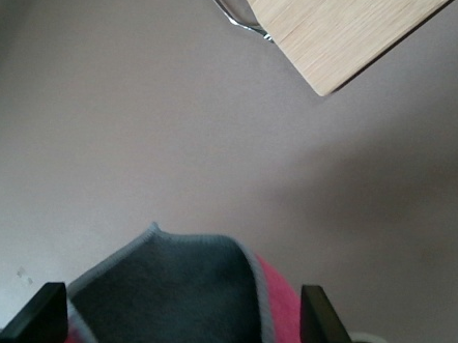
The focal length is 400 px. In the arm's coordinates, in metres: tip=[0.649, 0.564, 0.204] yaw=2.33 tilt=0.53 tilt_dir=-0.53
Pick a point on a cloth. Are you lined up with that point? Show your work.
Cloth: at (182, 314)
Going straight down, the gripper lands at: (317, 166)
Error right in the picture ≈ -0.020 m
Error up in the picture ≈ -0.034 m
Picture right, in the arm's axes = (cos(yaw), sin(yaw)) = (cos(2.33), sin(2.33)) = (-0.688, 0.725)
Picture up, in the arm's axes = (-sin(yaw), cos(yaw)) = (-0.725, -0.688)
Move = error right × picture right + error up × picture up = -0.020 × (-0.688, 0.725) + (-0.034) × (-0.725, -0.688) = (0.038, 0.009) m
Goal = tip + move = (0.649, 0.564) + (0.038, 0.009) = (0.687, 0.573) m
Distance to move = √(0.038² + 0.009²) = 0.039 m
Lined up (within 0.02 m)? 0.039 ≥ 0.02, so no
